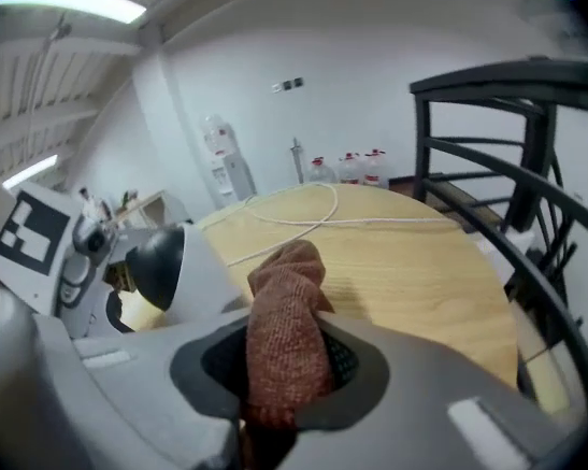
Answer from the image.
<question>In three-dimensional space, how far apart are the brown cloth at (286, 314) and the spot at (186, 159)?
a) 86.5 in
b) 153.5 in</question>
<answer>a</answer>
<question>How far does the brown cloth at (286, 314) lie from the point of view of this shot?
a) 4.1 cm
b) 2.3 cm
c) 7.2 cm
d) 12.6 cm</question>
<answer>c</answer>
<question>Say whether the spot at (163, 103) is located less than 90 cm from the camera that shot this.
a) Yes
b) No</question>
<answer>b</answer>
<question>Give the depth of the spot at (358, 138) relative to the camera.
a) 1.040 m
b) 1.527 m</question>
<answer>b</answer>
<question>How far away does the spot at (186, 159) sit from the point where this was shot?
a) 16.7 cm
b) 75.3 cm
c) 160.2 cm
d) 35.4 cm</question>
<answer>c</answer>
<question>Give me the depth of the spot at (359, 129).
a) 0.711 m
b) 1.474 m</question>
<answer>b</answer>
